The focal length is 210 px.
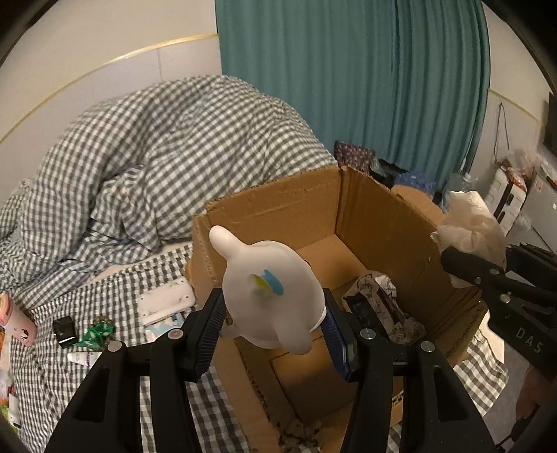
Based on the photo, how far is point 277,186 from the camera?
0.946ft

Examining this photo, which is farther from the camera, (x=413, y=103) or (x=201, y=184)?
(x=413, y=103)

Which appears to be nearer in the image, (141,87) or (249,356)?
(249,356)

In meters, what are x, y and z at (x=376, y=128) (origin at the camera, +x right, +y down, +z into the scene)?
(1.018, -1.058, 1.675)

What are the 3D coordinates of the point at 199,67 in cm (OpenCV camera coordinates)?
(-37.9, -92.0, 83.2)

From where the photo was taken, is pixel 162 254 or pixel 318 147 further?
pixel 318 147

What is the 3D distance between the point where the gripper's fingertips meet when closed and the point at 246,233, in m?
0.192

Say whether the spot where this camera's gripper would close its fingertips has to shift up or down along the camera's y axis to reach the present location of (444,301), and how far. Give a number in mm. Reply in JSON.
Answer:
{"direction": "down", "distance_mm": 43}

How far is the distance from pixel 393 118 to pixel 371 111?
306mm

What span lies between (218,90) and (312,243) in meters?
0.399

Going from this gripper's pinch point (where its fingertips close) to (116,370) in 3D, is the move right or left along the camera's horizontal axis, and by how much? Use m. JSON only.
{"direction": "left", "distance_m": 0.053}

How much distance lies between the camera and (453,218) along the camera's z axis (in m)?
0.116

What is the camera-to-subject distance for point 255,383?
0.121 meters

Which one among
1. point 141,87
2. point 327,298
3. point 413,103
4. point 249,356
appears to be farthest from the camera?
point 413,103

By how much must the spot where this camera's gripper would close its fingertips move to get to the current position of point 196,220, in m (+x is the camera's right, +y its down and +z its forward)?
(-0.090, -0.057, 0.120)

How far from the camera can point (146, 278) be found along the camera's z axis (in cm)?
37.2

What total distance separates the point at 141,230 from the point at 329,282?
1.173ft

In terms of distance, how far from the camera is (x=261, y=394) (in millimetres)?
116

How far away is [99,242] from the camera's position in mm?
368

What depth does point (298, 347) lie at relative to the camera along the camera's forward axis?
8.3 centimetres

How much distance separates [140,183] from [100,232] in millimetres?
165

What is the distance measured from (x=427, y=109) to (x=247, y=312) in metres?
2.165

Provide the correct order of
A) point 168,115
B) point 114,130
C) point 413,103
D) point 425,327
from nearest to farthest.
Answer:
1. point 425,327
2. point 114,130
3. point 168,115
4. point 413,103

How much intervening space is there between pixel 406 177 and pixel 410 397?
1.716 meters

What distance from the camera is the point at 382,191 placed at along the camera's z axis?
25.7cm

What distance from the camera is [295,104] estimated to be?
1301 millimetres

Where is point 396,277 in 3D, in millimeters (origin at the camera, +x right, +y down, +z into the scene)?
(186, 57, 275)
